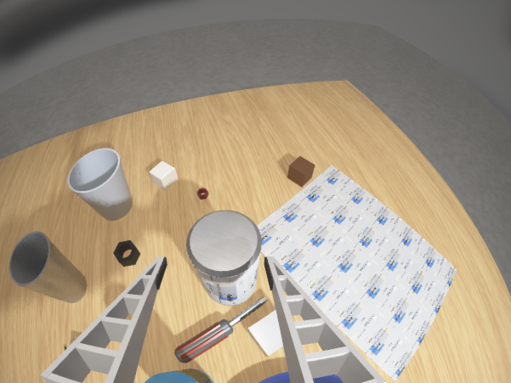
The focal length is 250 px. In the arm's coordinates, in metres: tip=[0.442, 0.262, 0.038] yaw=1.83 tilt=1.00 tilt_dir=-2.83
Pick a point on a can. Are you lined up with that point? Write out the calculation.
Can: at (225, 255)
Going straight down, the gripper lands at: (219, 274)
Error right in the picture: about 0.005 m
Error up in the picture: about 0.016 m
Picture right, in the arm's axes = (cos(yaw), sin(yaw)) = (cos(1.83), sin(1.83)) = (-0.256, 0.967)
Picture up, in the arm's axes = (-sin(yaw), cos(yaw)) = (-0.967, -0.256)
Move = error right * picture right + error up * picture up = 0.005 * (-0.256, 0.967) + 0.016 * (-0.967, -0.256) = (-0.017, 0.001) m
Target = tip + move = (0.442, 0.262) + (-0.017, 0.001) = (0.425, 0.263) m
Distance to move = sqrt((-0.017)^2 + 0.001^2) = 0.017 m
Lined up (within 0.02 m)? 0.017 < 0.02, so yes
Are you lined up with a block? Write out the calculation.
Block: at (267, 333)
Going straight down, the gripper lands at: (219, 274)
Error right in the picture: about 0.043 m
Error up in the picture: about -0.044 m
Picture right, in the arm's axes = (cos(yaw), sin(yaw)) = (cos(1.83), sin(1.83)) = (-0.256, 0.967)
Picture up, in the arm's axes = (-sin(yaw), cos(yaw)) = (-0.967, -0.256)
Move = error right * picture right + error up * picture up = 0.043 * (-0.256, 0.967) + (-0.044) * (-0.967, -0.256) = (0.032, 0.053) m
Target = tip + move = (0.442, 0.262) + (0.032, 0.053) = (0.474, 0.315) m
Distance to move = sqrt(0.032^2 + 0.053^2) = 0.062 m
Lined up (within 0.02 m)? 0.062 >= 0.02, so no
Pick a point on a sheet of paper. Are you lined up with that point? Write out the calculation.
Sheet of paper: at (359, 266)
Going straight down, the gripper lands at: (219, 274)
Error right in the picture: about 0.184 m
Error up in the picture: about 0.034 m
Picture right, in the arm's axes = (cos(yaw), sin(yaw)) = (cos(1.83), sin(1.83)) = (-0.256, 0.967)
Picture up, in the arm's axes = (-sin(yaw), cos(yaw)) = (-0.967, -0.256)
Move = error right * picture right + error up * picture up = 0.184 * (-0.256, 0.967) + 0.034 * (-0.967, -0.256) = (-0.080, 0.169) m
Target = tip + move = (0.442, 0.262) + (-0.080, 0.169) = (0.362, 0.431) m
Distance to move = sqrt((-0.080)^2 + 0.169^2) = 0.187 m
Lined up (within 0.02 m)? 0.187 >= 0.02, so no
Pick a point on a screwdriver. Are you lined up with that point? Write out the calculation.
Screwdriver: at (213, 334)
Going straight down, the gripper lands at: (219, 274)
Error right in the picture: about -0.016 m
Error up in the picture: about -0.041 m
Picture right, in the arm's axes = (cos(yaw), sin(yaw)) = (cos(1.83), sin(1.83)) = (-0.256, 0.967)
Picture up, in the arm's axes = (-sin(yaw), cos(yaw)) = (-0.967, -0.256)
Move = error right * picture right + error up * picture up = -0.016 * (-0.256, 0.967) + (-0.041) * (-0.967, -0.256) = (0.044, -0.005) m
Target = tip + move = (0.442, 0.262) + (0.044, -0.005) = (0.486, 0.257) m
Distance to move = sqrt(0.044^2 + (-0.005)^2) = 0.044 m
Lined up (within 0.02 m)? 0.044 >= 0.02, so no
